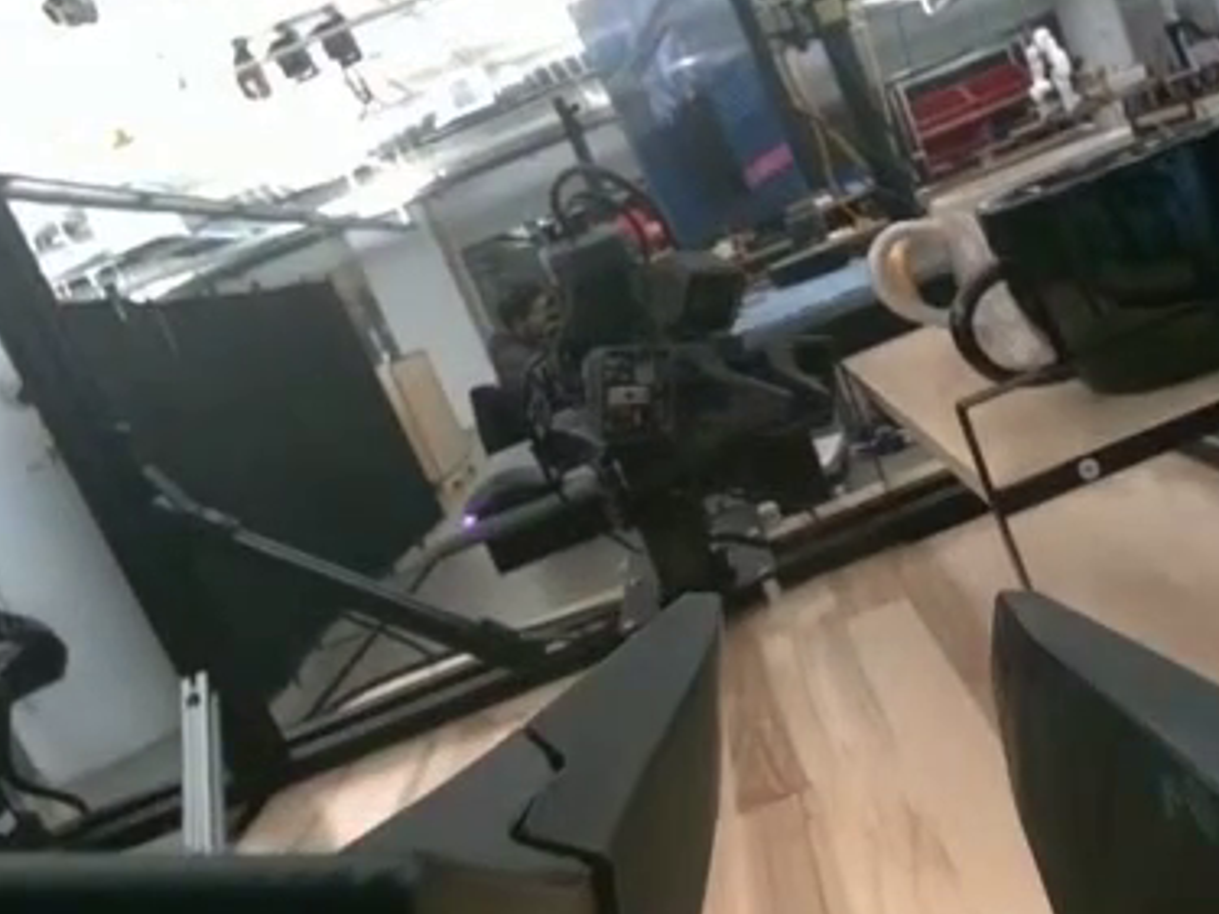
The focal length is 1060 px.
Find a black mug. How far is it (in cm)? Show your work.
Position in the image: (1132, 235)
Edge pixels: (1084, 163), (1158, 385)
Apparent span = sqrt((1158 - 1084)**2 + (385 - 163)**2) = 234 px
True span ~ 8.9 cm
Distance = focal length * true span / apparent span = 1060 * 8.9 / 234 = 40.3 cm
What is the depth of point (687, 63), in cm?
123.1
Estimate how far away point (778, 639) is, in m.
0.72
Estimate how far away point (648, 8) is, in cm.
132.1
